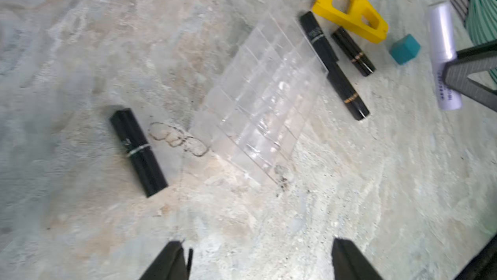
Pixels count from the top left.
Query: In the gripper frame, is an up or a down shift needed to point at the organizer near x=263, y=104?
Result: down
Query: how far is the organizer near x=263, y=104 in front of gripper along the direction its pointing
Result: ~21.4 centimeters
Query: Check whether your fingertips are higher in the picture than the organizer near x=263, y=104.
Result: no
